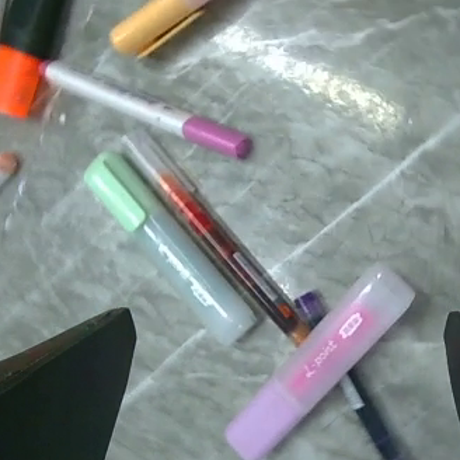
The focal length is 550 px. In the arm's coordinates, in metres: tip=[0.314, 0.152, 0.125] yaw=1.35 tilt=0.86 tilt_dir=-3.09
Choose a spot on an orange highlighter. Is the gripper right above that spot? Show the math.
Orange highlighter: at (28, 41)
Spot straight below the gripper: (360, 286)
Offset right in the picture ~ -0.177 m
Offset up in the picture ~ 0.121 m
Picture right, in the arm's axes = (cos(yaw), sin(yaw)) = (cos(1.35), sin(1.35)) = (0.219, 0.976)
Picture up, in the arm's axes = (-sin(yaw), cos(yaw)) = (-0.976, 0.219)
Move = offset right * picture right + offset up * picture up = -0.177 * (0.219, 0.976) + 0.121 * (-0.976, 0.219) = (-0.157, -0.146) m
Target = tip + move = (0.314, 0.152) + (-0.157, -0.146) = (0.157, 0.006) m
Length of the move = sqrt((-0.157)**2 + (-0.146)**2) = 0.214 m
Lined up (within 0.02 m)? 0.214 >= 0.02, so no
